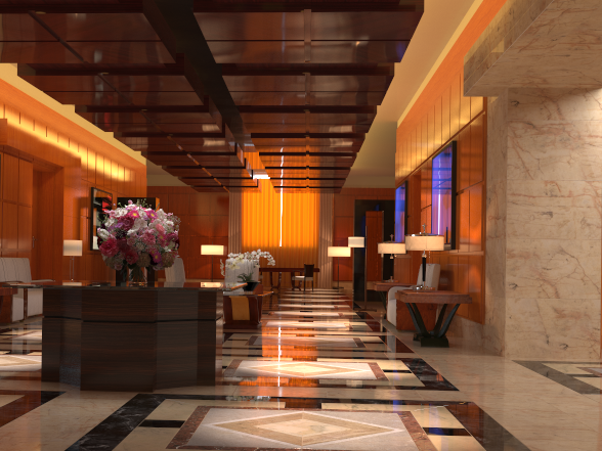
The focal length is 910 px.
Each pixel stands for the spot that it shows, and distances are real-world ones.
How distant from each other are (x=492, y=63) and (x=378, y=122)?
1274cm

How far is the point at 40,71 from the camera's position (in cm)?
1152

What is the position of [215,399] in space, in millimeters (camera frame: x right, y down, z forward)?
(-574, 1169, 6037)

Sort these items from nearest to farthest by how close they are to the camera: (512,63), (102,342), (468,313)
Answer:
(102,342), (512,63), (468,313)

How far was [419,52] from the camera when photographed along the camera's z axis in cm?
1415

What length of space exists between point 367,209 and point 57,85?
11.5 metres

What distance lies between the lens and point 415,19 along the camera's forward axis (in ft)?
29.1

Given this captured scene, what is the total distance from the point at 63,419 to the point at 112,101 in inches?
351

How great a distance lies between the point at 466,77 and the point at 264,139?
319 inches

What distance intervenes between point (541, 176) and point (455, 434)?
4.92 m

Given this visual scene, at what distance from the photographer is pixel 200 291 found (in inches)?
264

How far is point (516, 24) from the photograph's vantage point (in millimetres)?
7437

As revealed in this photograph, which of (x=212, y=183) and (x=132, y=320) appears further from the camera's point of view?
(x=212, y=183)

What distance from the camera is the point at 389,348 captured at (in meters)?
10.0

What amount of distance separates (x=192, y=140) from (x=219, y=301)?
36.3 ft

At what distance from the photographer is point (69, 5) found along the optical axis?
862 cm

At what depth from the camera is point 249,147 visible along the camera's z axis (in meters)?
25.8

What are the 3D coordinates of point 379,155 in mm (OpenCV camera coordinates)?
(2343, -2092, 27634)

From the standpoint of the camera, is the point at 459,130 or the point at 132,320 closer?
the point at 132,320

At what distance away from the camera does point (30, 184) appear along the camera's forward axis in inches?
627

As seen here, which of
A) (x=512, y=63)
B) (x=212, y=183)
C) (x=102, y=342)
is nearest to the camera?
(x=102, y=342)

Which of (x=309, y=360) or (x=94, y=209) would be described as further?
(x=94, y=209)

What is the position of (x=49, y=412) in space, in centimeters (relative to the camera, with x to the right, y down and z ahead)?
(-151, 113, 535)
